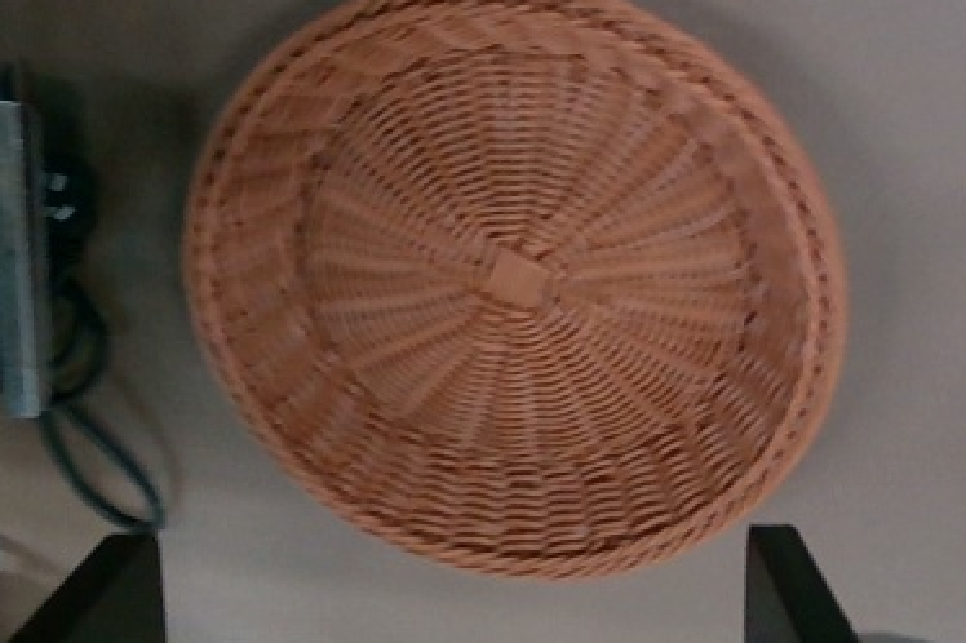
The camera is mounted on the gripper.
Prompt: teleop here, will the woven basket fit between the pads at 20 inches open?
Response: yes

Prompt: Tell me the distance from the camera to the woven basket. In inches, please.
Response: 18.6 inches

